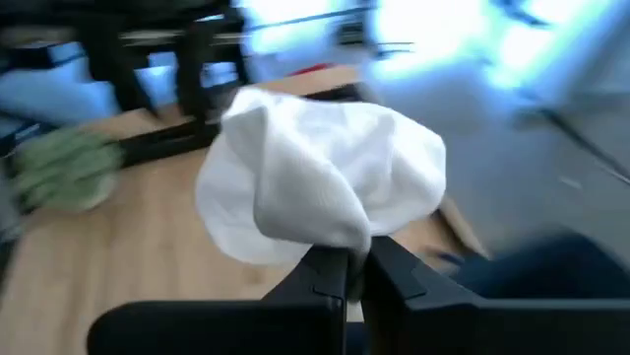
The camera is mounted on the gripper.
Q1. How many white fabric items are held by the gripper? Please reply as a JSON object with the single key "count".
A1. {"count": 1}

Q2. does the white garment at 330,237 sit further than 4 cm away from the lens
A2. Yes.

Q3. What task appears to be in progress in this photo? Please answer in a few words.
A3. Picking up a cloth item

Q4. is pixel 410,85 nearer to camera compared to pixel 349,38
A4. Yes.

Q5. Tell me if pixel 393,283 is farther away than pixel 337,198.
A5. No.

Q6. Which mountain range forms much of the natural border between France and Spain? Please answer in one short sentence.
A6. The Pyrenees form much of the border between France and Spain.

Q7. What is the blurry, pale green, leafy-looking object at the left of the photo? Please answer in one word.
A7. Plant

